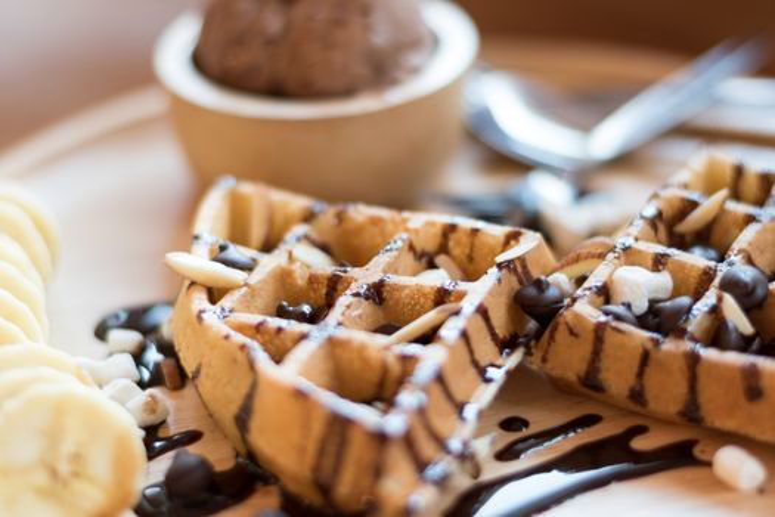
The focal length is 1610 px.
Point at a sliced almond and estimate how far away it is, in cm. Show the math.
Position in the image: (205, 271)
Edge pixels: (164, 257), (244, 282)
Apparent size = √((244 - 164)² + (282 - 257)²) = 84 px
Physical size ≈ 1.8 cm
Distance from the camera = focal length · physical size / apparent size = 1610 · 1.8 / 84 = 34.5 cm
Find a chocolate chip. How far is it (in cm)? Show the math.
Position in the image: (188, 474)
Edge pixels: (170, 495), (204, 458)
Apparent size = √((204 - 170)² + (495 - 458)²) = 50 px
Physical size ≈ 1.0 cm
Distance from the camera = focal length · physical size / apparent size = 1610 · 1.0 / 50 = 32.2 cm
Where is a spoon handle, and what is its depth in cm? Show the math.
Position in the image: (673, 98)
Edge pixels: (588, 152), (763, 40)
Apparent size = √((763 - 588)² + (152 - 40)²) = 208 px
Physical size ≈ 6.0 cm
Distance from the camera = focal length · physical size / apparent size = 1610 · 6.0 / 208 = 46.4 cm
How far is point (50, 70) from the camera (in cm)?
58.6
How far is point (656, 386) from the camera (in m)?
0.335
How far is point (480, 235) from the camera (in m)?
0.364
